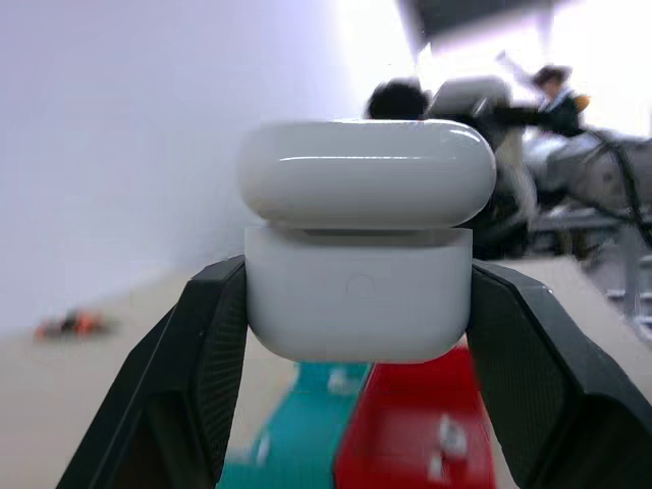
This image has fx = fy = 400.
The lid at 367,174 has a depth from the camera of 7.4 centimetres.
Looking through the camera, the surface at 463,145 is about 7.6 centimetres away.
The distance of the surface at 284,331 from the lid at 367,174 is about 3.9 centimetres.
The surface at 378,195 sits 7.5 centimetres from the camera.
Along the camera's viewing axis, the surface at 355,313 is 8.7 centimetres out.
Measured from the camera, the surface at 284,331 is 8.9 centimetres away.
